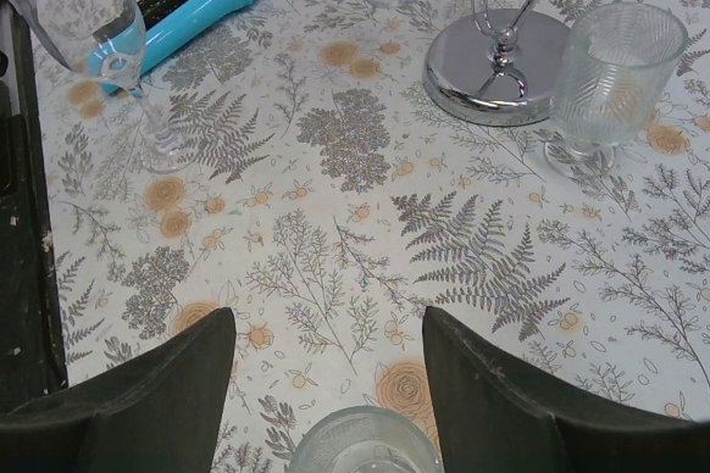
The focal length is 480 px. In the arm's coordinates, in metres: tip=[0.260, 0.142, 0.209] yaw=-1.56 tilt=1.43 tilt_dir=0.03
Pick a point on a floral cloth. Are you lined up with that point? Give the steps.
Floral cloth: at (340, 206)
Going straight down, the gripper lands at: (374, 443)
Gap right in the image ~ -0.020 m
Gap up in the image ~ 0.193 m
Image right, in the arm's axes = (cos(yaw), sin(yaw)) = (cos(-1.56), sin(-1.56)) = (0.011, -1.000)
Image up, in the arm's axes = (-sin(yaw), cos(yaw)) = (1.000, 0.011)
Move = gap right * image right + gap up * image up = -0.020 * (0.011, -1.000) + 0.193 * (1.000, 0.011) = (0.193, 0.022) m
New position = tip + move = (0.260, 0.142) + (0.193, 0.022) = (0.453, 0.164) m
Length of the move = sqrt(0.193**2 + 0.022**2) = 0.194 m
Lined up (within 0.02 m)? 0.194 >= 0.02, so no
